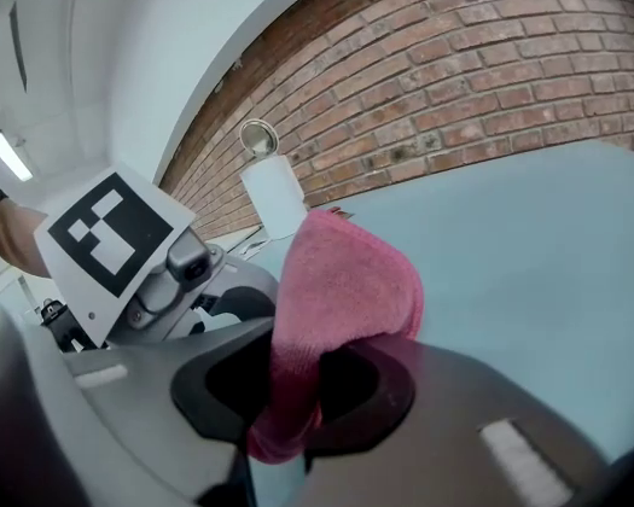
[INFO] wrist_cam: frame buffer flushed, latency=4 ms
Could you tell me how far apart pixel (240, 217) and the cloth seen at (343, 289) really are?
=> 100.1 centimetres
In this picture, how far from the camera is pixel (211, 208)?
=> 106.8 centimetres
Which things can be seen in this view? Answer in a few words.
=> Pink cloth, gripper, black-and-white marker, white cylinder, brick wall, light blue surface
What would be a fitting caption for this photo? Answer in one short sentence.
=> A gripper holds a pink cloth over a pale blue surface near a brick wall.
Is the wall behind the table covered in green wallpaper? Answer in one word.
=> No
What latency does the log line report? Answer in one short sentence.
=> The log line reports a latency of 4 ms.
